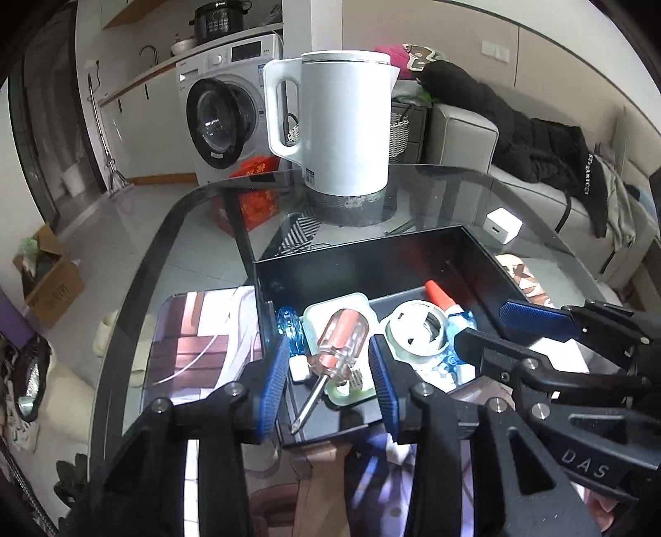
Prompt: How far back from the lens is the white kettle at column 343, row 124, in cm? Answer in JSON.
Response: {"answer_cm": 30.6}

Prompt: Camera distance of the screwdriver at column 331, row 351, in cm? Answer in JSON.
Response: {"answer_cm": 14.1}

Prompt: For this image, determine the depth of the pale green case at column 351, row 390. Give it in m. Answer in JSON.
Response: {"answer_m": 0.153}

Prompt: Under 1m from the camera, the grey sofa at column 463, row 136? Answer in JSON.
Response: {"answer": true}

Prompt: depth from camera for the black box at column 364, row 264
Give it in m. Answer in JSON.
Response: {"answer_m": 0.197}

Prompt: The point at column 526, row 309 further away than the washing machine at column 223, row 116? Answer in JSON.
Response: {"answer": false}

